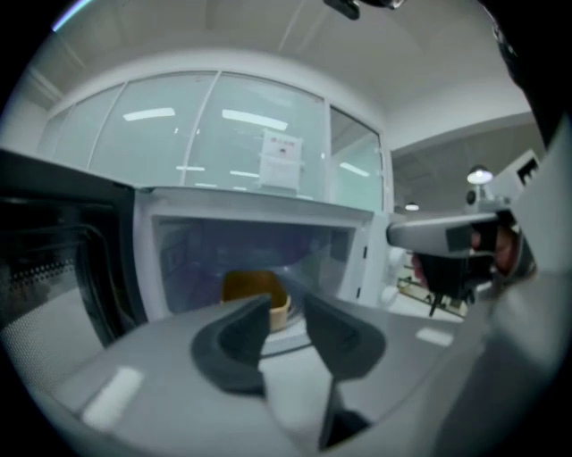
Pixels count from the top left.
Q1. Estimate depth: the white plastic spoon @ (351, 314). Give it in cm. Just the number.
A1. not visible

